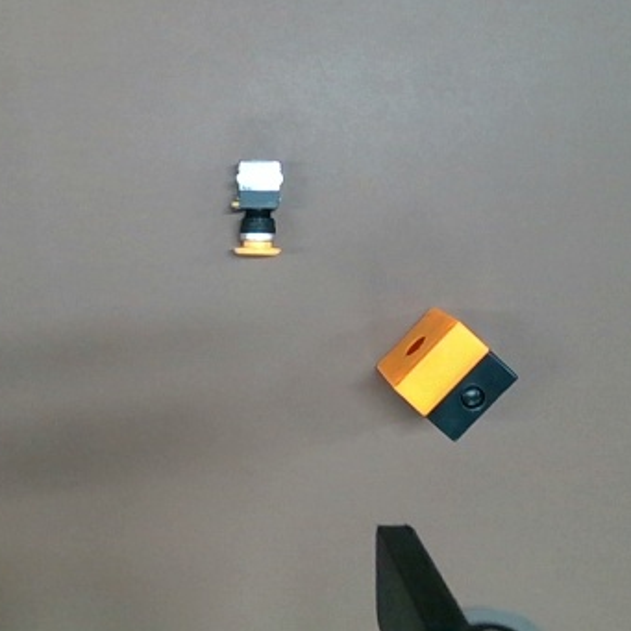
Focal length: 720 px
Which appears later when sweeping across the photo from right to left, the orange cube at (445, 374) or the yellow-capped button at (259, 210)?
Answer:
the yellow-capped button
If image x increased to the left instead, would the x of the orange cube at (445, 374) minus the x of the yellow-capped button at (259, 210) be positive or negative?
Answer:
negative
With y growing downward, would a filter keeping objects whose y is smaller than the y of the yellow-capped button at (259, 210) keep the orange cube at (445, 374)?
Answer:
no
